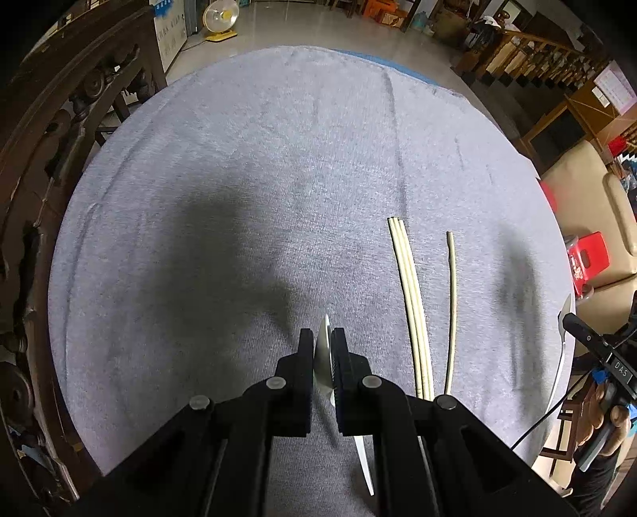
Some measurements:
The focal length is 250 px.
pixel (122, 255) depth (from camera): 17.5 centimetres.
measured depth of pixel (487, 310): 22.7 centimetres.
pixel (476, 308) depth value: 22.4 centimetres.
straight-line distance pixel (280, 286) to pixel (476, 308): 20.8 centimetres.
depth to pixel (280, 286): 19.3 centimetres.
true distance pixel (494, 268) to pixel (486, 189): 12.9 centimetres.
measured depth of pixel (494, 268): 24.6 centimetres.
